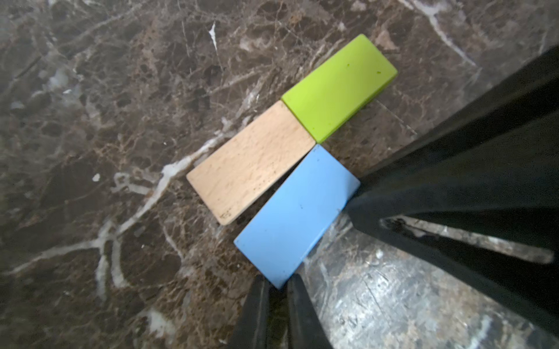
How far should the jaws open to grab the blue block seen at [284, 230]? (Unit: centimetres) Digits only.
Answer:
2.8
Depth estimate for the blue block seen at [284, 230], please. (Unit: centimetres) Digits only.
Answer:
8.9
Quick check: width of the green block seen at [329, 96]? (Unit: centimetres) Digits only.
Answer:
3.0
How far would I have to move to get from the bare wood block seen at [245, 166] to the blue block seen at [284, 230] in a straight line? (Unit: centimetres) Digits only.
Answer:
3.4
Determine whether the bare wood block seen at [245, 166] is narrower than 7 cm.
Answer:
Yes
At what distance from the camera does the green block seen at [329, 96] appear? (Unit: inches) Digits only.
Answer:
4.0
